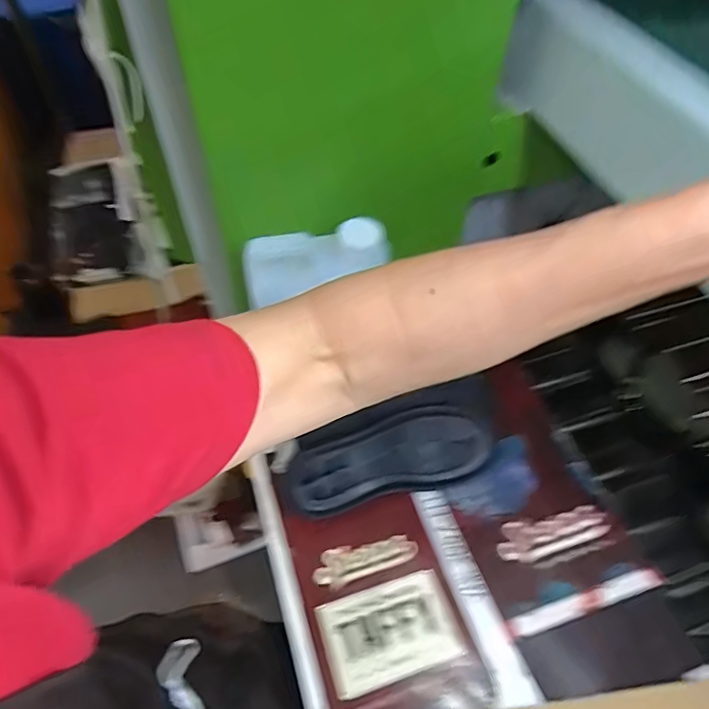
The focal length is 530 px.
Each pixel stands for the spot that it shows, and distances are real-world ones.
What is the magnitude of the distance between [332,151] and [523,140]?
254 millimetres

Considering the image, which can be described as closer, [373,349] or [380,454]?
[373,349]

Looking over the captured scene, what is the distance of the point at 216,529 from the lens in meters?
1.283

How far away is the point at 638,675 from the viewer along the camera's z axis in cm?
42.6

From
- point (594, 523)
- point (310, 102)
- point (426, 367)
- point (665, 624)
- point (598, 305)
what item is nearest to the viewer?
point (598, 305)

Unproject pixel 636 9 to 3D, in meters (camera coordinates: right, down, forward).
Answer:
(0.270, -0.330, 0.504)

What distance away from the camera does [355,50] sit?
0.540 meters

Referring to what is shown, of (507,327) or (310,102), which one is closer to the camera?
(507,327)

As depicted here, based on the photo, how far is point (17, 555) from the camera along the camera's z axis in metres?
0.174

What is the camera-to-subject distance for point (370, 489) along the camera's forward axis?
515 mm

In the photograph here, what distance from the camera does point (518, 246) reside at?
251 mm

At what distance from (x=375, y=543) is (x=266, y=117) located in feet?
1.501

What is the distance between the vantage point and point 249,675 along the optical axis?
472 millimetres

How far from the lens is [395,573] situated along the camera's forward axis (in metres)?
0.486

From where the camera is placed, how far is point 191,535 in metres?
1.268

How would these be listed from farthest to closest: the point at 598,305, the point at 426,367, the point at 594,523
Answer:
the point at 594,523
the point at 426,367
the point at 598,305

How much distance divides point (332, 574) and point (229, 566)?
2.907 feet

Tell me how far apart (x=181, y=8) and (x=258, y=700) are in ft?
1.746

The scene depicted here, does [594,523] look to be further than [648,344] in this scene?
No

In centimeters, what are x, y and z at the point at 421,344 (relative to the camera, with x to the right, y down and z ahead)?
(3.4, -0.5, 27.0)

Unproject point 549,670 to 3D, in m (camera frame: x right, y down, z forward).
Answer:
(0.159, 0.259, 0.432)

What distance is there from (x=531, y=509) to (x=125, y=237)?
3.880 feet

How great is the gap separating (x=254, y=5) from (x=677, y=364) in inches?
21.17
